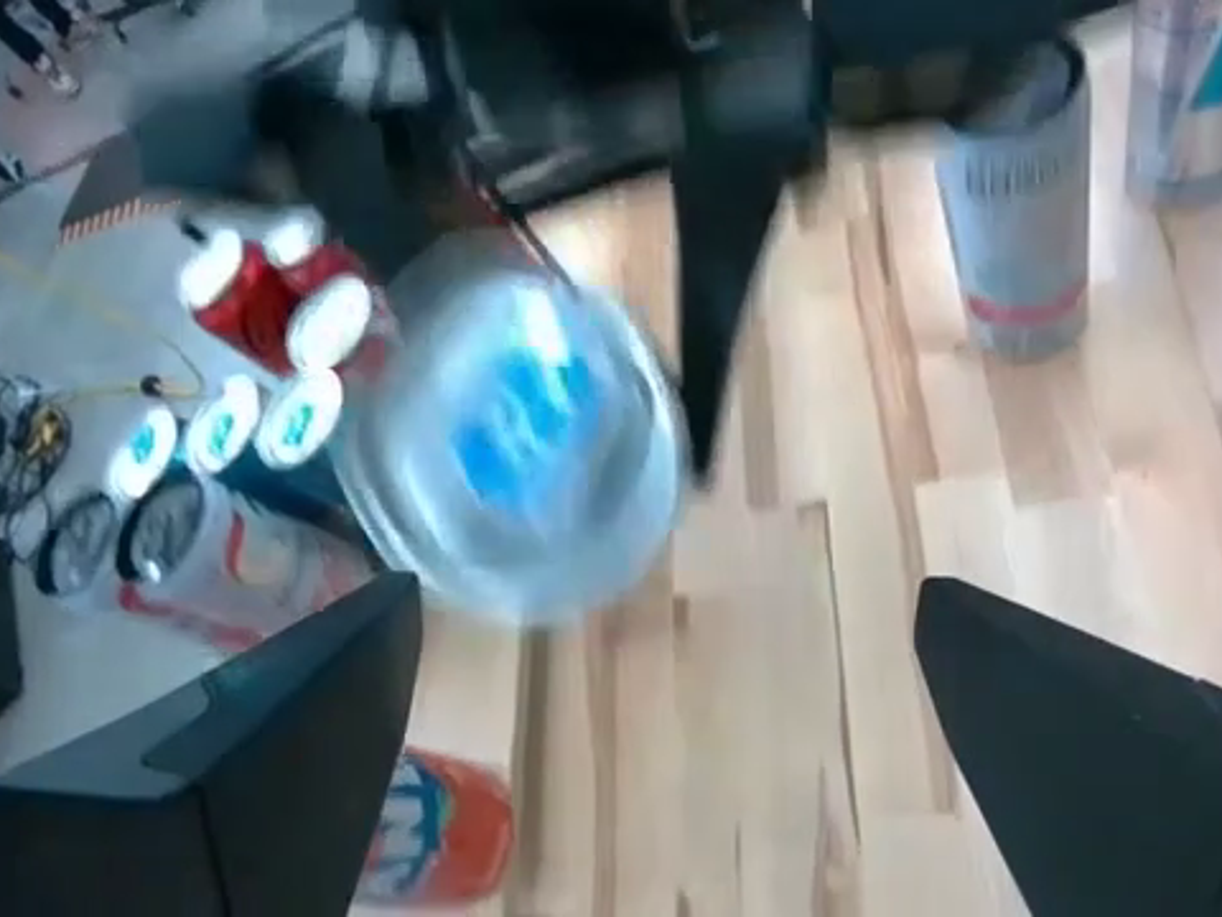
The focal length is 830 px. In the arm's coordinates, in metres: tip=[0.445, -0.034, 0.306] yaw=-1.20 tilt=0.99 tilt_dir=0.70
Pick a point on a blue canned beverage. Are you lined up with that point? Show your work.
Blue canned beverage: at (1202, 39)
Going straight down, the gripper lands at: (952, 861)
Offset right in the image ≈ 0.176 m
Offset up in the image ≈ 0.287 m
Image right, in the arm's axes = (cos(yaw), sin(yaw)) = (cos(-1.20), sin(-1.20)) = (0.362, -0.932)
Image up, in the arm's axes = (-sin(yaw), cos(yaw)) = (0.932, 0.362)
Move = offset right * image right + offset up * image up = 0.176 * (0.362, -0.932) + 0.287 * (0.932, 0.362) = (0.331, -0.060) m
Goal = tip + move = (0.445, -0.034) + (0.331, -0.060) = (0.776, -0.094) m
Distance to move = sqrt(0.331^2 + (-0.060)^2) = 0.336 m
Lined up (within 0.02 m)? 0.336 >= 0.02, so no
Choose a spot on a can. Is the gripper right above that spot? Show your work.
Can: at (1014, 161)
Going straight down, the gripper lands at: (952, 861)
Offset right in the image ≈ 0.088 m
Offset up in the image ≈ 0.219 m
Image right, in the arm's axes = (cos(yaw), sin(yaw)) = (cos(-1.20), sin(-1.20)) = (0.362, -0.932)
Image up, in the arm's axes = (-sin(yaw), cos(yaw)) = (0.932, 0.362)
Move = offset right * image right + offset up * image up = 0.088 * (0.362, -0.932) + 0.219 * (0.932, 0.362) = (0.236, -0.003) m
Goal = tip + move = (0.445, -0.034) + (0.236, -0.003) = (0.681, -0.037) m
Distance to move = sqrt(0.236^2 + (-0.003)^2) = 0.236 m
Lined up (within 0.02 m)? 0.236 >= 0.02, so no
